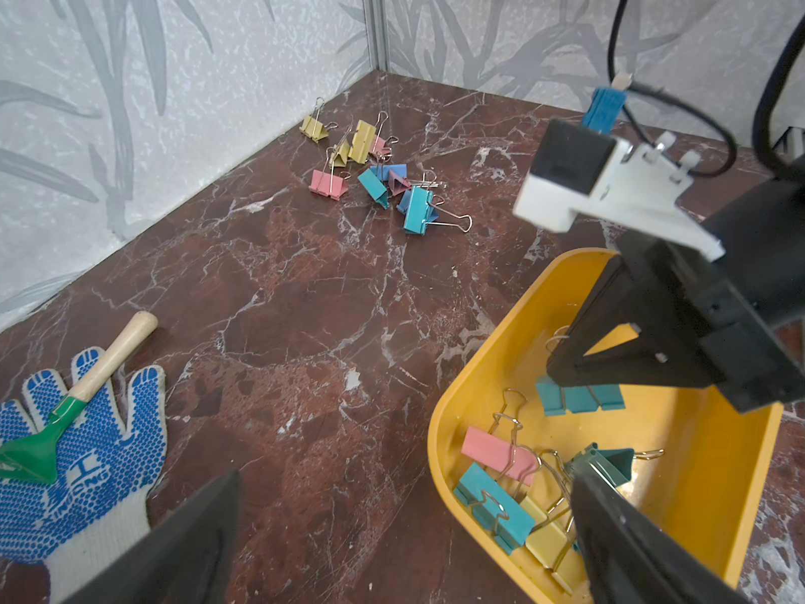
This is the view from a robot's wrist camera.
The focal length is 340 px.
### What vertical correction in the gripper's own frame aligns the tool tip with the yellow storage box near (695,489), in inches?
down: 4.8 inches

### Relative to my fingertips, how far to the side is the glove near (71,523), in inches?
left: 9.6 inches

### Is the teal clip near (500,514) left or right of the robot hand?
right

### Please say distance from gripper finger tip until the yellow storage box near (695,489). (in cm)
roughly 24.8 centimetres

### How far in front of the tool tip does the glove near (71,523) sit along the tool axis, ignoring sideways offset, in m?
roughly 0.091 metres

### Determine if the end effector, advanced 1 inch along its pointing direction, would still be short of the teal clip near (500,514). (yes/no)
yes

